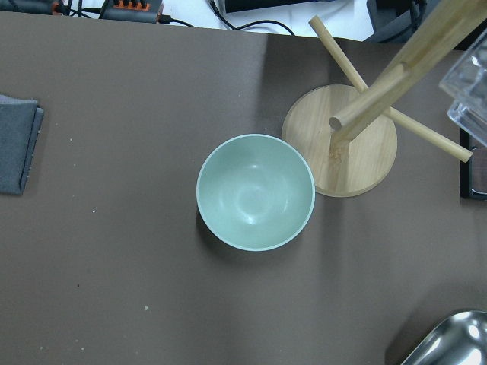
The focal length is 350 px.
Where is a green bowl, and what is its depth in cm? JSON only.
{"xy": [256, 184], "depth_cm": 44.1}
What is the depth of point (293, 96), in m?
0.475
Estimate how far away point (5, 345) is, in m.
0.421
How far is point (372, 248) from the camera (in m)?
0.441
